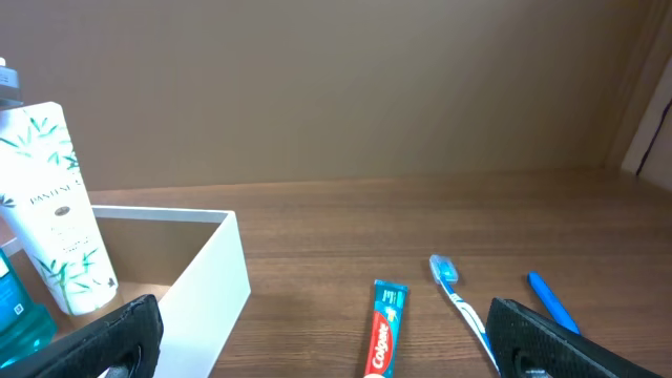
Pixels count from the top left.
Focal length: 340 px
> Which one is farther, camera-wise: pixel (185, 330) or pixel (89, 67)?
pixel (89, 67)
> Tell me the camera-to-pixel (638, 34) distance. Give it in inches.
21.0
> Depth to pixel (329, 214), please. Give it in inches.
20.3
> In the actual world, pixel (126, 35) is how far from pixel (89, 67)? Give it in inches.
3.3
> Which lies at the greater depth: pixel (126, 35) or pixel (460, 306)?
pixel (126, 35)
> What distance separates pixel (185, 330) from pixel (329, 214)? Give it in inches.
11.6
